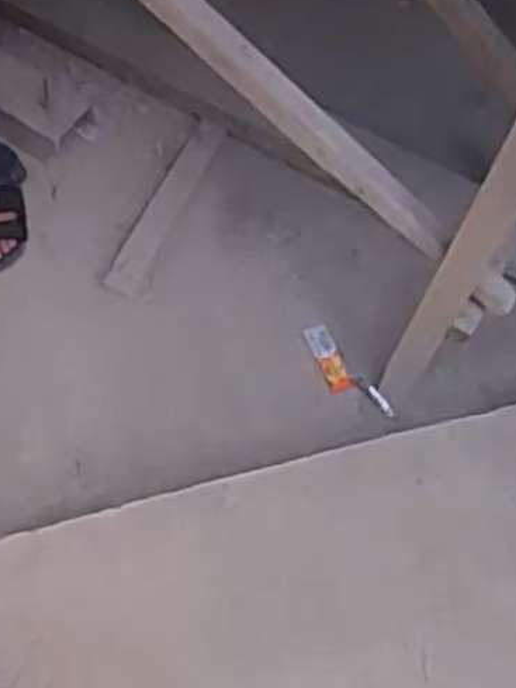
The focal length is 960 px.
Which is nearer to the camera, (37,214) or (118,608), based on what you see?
(118,608)

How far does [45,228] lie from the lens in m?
1.898

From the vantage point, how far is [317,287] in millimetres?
1910

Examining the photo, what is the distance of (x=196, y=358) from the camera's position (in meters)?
1.870

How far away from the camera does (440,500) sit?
149.7cm

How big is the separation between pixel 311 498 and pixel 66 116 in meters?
0.985

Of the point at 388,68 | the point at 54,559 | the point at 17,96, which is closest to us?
the point at 54,559

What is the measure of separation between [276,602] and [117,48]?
1211 millimetres

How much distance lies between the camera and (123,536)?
56.29 inches

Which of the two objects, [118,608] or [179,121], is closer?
[118,608]

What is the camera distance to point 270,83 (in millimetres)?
1410

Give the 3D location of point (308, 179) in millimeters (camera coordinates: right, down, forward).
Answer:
(106, -344, 2012)

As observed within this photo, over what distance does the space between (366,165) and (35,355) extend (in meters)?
0.759

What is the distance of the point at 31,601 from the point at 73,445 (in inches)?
16.84

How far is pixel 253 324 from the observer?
190.1 cm

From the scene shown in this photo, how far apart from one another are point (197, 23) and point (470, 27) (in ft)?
1.723

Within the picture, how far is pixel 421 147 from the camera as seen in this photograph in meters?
1.905

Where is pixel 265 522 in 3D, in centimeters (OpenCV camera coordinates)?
(0.7, 25.7, 146.7)

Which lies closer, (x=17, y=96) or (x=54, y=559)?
(x=54, y=559)

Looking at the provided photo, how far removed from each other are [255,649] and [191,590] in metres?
0.115

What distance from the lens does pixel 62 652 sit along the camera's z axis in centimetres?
136.2

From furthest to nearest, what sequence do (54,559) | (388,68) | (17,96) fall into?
(17,96) > (388,68) > (54,559)

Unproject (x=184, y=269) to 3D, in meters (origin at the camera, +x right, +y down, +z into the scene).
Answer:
(-0.147, -0.149, 1.933)
